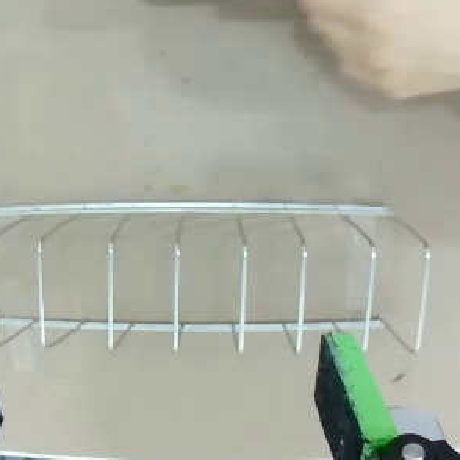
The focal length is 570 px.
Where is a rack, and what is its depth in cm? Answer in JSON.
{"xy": [247, 273], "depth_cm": 41.3}
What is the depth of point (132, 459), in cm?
44.4
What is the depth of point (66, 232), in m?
0.420
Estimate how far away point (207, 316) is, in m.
0.421
